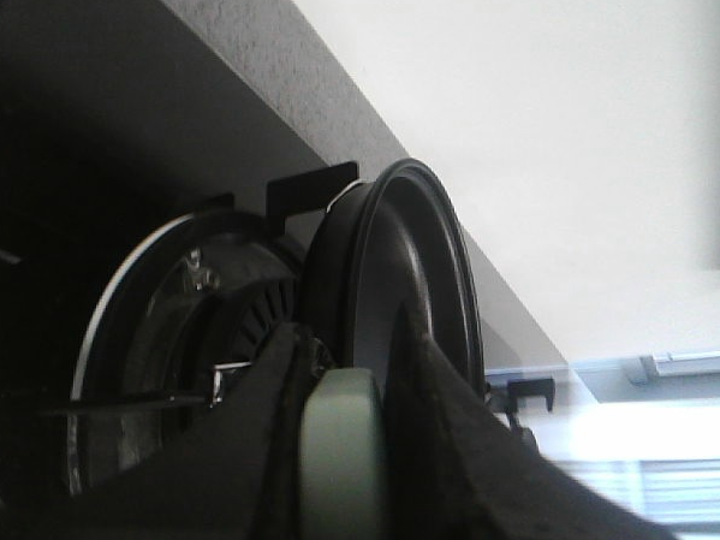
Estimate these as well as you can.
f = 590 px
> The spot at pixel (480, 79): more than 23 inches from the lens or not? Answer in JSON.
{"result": false}
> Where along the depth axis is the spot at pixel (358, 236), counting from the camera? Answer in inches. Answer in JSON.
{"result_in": 7.6}
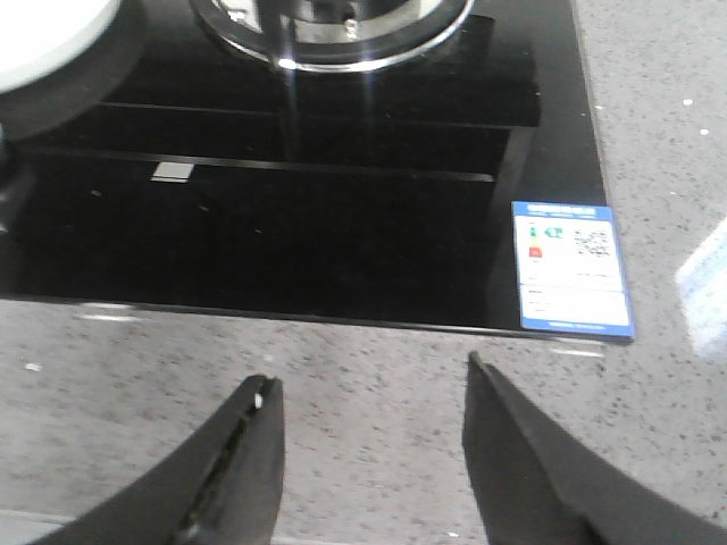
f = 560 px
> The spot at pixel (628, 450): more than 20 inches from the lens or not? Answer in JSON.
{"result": false}
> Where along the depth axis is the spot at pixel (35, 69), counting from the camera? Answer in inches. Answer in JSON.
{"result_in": 12.4}
